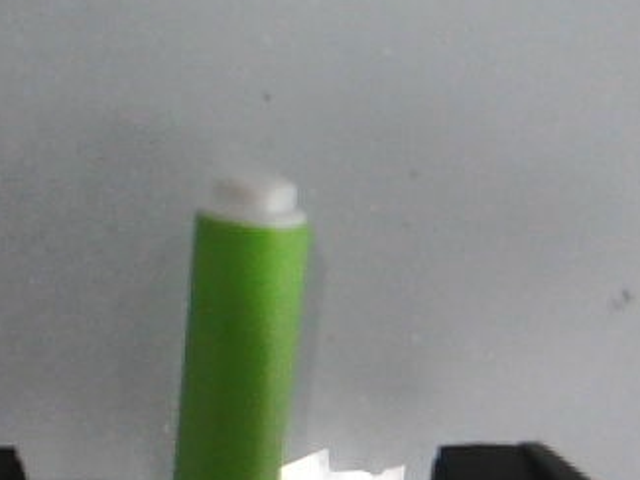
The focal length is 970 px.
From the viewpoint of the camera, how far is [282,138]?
144mm

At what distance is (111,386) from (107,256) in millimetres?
20

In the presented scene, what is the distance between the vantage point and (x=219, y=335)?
0.455 feet

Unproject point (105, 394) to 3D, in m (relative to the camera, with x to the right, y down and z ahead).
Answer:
(-0.032, 0.023, 0.144)

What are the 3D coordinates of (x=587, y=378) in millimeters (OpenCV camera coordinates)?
(41, 22, 158)

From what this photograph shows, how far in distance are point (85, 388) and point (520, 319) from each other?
6.8 centimetres

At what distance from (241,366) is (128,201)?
29 mm

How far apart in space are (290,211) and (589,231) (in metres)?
0.046

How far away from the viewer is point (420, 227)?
15.0cm

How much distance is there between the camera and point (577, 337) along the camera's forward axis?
15.7 cm

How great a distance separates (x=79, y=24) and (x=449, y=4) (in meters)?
0.054

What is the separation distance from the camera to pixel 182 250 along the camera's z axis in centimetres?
14.3

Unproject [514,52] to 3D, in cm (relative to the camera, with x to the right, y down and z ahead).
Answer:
(2.8, -2.8, 14.8)

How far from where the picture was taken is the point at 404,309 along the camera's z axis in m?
0.151

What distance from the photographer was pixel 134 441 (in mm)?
146

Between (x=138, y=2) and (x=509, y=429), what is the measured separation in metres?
0.087

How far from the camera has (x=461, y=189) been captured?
15.0cm

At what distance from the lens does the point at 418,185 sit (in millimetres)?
149
